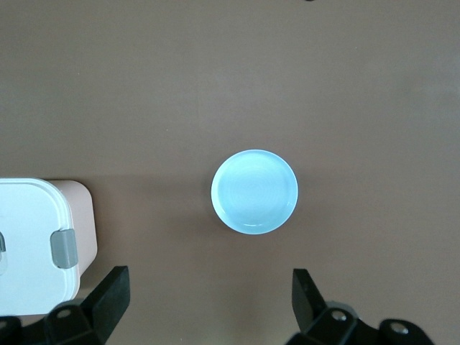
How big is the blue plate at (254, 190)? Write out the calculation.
True size: about 18.4 cm
Opposite edges: (211, 191), (297, 191)
Size in the image = 297 - 211 = 86 px
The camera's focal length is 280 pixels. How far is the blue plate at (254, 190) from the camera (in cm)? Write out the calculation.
Distance = focal length * true size / size in the image = 280 * 18.4 / 86 = 59.9 cm
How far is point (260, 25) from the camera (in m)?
0.562
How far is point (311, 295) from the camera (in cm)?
11.9
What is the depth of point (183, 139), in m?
0.593
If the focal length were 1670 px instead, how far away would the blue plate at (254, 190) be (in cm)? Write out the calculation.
Distance = focal length * true size / size in the image = 1670 * 18.4 / 86 = 357.3 cm
